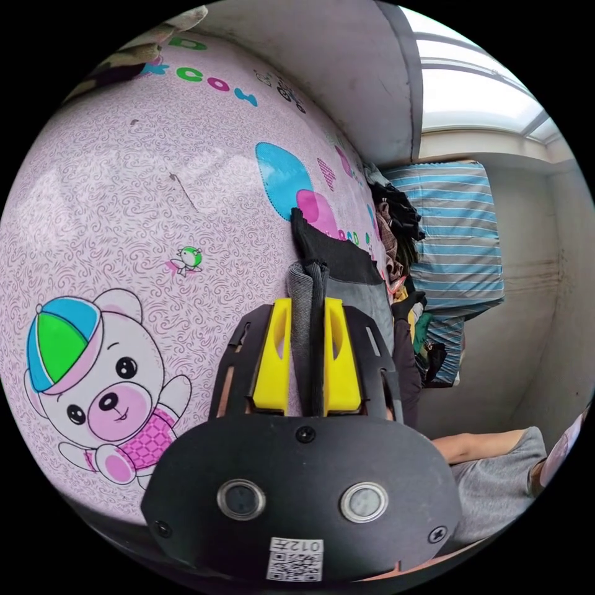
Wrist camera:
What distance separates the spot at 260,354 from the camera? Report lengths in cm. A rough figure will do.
8

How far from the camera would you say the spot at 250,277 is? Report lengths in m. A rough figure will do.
0.14

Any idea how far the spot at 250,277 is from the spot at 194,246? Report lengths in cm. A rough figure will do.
5

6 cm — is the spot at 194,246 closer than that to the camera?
no

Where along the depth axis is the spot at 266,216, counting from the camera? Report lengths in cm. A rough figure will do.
16

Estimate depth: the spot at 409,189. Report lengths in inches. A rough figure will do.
37

